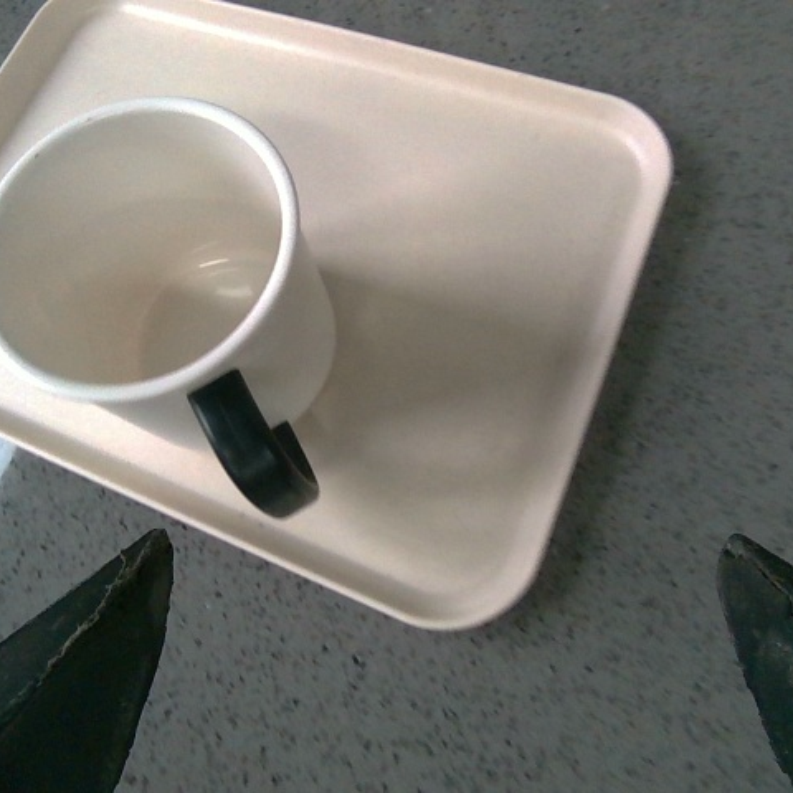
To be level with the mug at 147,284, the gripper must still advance 0.171 m.
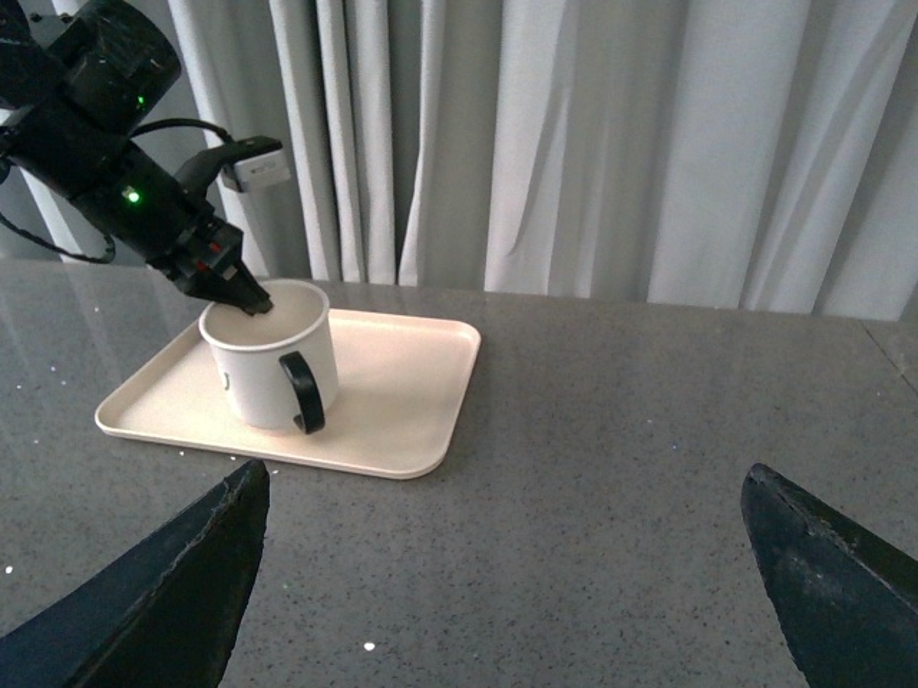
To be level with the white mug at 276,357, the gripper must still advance 0.280 m.
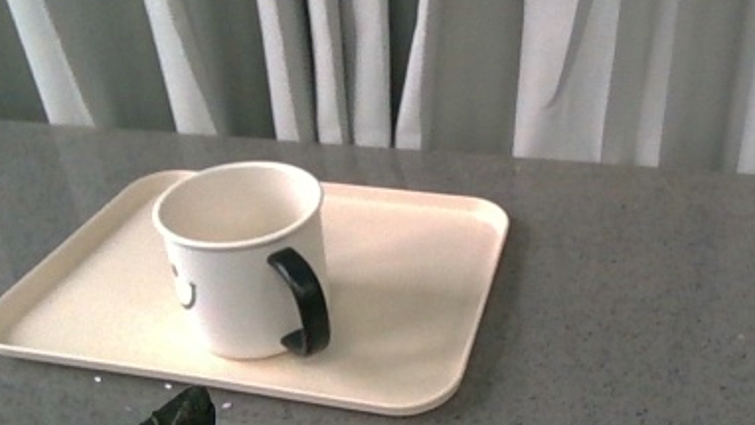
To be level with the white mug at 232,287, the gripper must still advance 0.281 m.
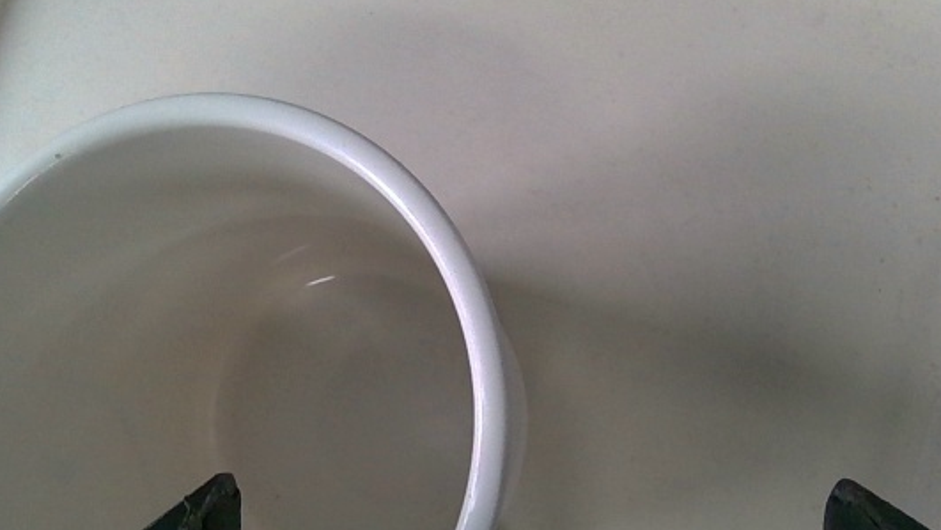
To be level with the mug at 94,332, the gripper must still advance 0.039 m.
